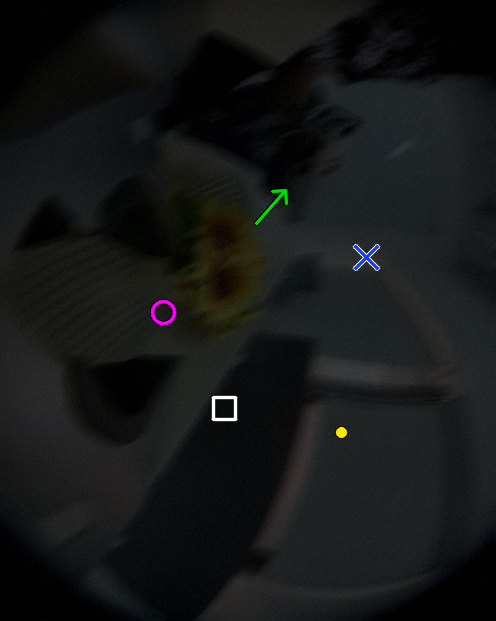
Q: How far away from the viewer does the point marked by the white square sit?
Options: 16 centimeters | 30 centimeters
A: 30 centimeters
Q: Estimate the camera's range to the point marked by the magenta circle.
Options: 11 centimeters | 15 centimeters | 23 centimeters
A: 23 centimeters
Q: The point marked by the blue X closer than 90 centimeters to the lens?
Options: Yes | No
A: No
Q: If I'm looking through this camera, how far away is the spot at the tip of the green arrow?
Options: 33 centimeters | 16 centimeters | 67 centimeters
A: 16 centimeters
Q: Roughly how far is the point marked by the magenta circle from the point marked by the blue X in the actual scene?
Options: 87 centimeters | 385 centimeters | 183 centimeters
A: 183 centimeters
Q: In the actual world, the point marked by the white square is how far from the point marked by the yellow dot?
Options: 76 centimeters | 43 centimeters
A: 43 centimeters
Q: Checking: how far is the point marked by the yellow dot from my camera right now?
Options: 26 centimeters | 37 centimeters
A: 37 centimeters
